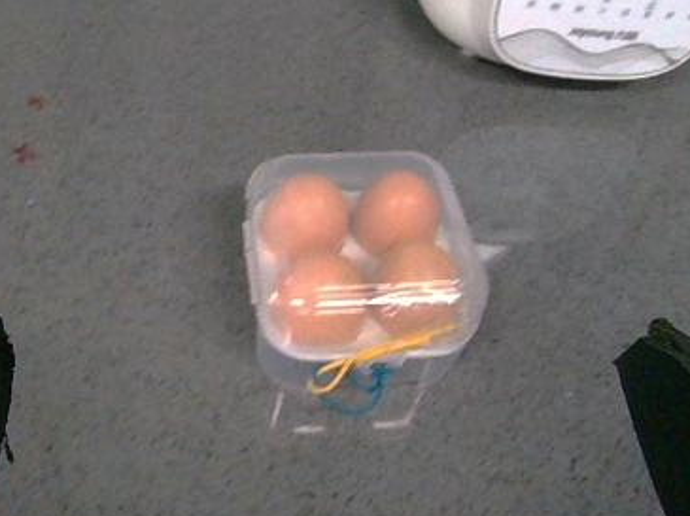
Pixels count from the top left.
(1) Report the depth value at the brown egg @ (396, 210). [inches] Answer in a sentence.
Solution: The camera is separated from the brown egg @ (396, 210) by 13.8 in.
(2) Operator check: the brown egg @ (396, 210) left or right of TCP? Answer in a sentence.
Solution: To center on the brown egg @ (396, 210), the arm must translate right.
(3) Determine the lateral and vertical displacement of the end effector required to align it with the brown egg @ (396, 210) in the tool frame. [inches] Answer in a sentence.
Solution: The in-plane displacement from the gripper axis to the brown egg @ (396, 210) amounts to 2.3 in right and 4.5 in down.
